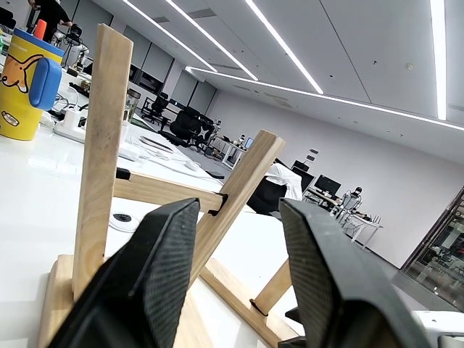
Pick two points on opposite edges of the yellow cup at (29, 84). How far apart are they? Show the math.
Real span ≈ 23.9 cm
Edge pixels: (15, 139), (45, 24)
Span in the image = √((45 − 15)² + (139 − 24)²) = 119 px
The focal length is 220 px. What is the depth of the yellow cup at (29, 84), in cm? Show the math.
Distance from the camera = focal length × real span / span in the image = 220 × 23.9 / 119 = 44.2 cm
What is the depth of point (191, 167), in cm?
98.2
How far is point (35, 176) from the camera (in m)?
0.38
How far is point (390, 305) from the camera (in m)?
0.05
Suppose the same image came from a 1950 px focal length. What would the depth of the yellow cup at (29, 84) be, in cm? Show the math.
Distance from the camera = focal length × real span / span in the image = 1950 × 23.9 / 119 = 391.6 cm
